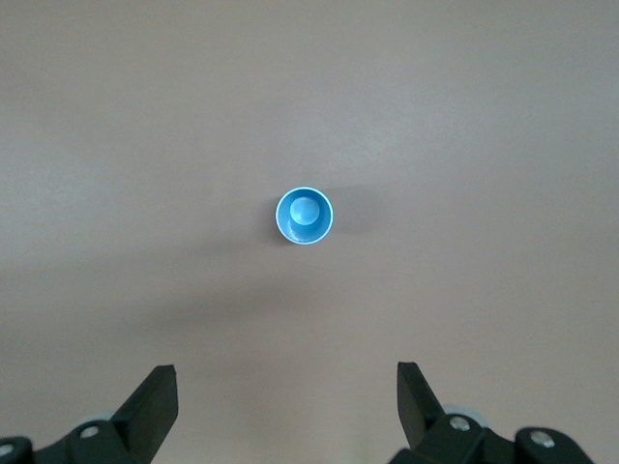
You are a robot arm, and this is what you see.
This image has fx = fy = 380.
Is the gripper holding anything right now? No, it's empty.
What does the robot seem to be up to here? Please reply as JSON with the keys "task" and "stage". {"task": "probably picking up the blue cup", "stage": "gripper open, cup not yet grasped"}
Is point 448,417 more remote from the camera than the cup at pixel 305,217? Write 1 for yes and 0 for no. 0
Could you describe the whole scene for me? A small blue cup stands alone on a plain, greyish-beige surface, seen from above. Two black gripper fingers with silver-coloured screws reach in from the bottom edge, spread well apart. Soft shadows fall around the cup and across the surface.
